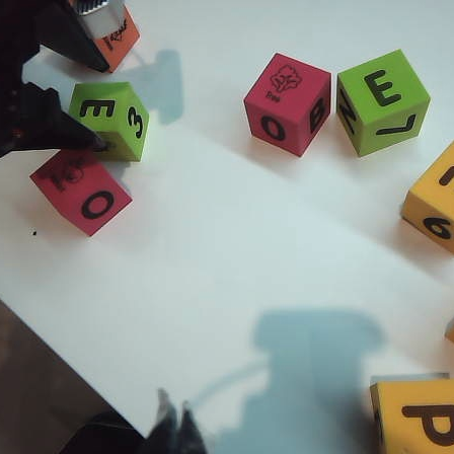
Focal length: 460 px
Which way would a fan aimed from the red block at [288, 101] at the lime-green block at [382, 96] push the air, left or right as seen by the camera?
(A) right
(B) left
(A) right
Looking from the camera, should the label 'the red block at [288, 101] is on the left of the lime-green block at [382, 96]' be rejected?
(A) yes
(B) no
(B) no
